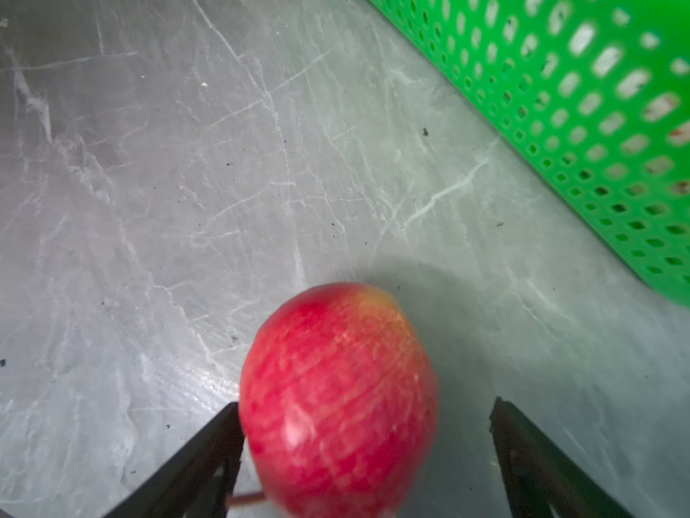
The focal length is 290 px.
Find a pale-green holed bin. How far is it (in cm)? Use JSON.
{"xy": [638, 96], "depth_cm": 6.6}
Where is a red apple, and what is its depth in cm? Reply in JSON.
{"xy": [339, 385], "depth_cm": 6.7}
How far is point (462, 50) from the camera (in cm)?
10.8
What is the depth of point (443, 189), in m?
0.135
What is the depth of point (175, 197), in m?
0.144
